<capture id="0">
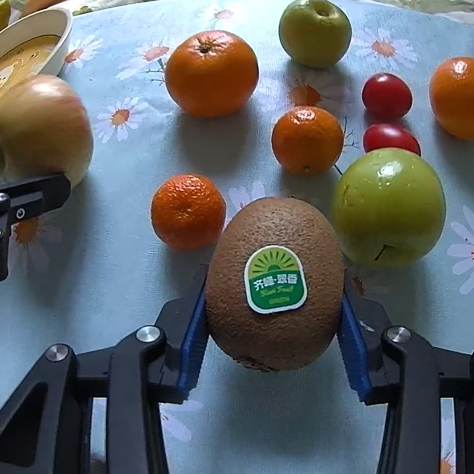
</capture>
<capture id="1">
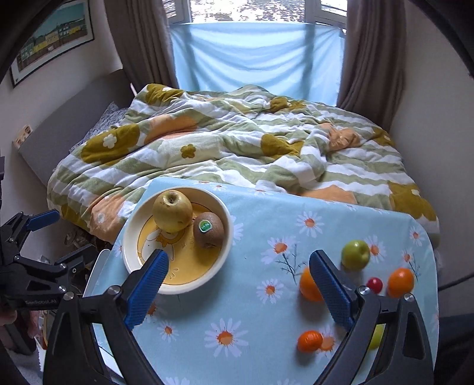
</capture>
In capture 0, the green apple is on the right.
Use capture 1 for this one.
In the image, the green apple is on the right.
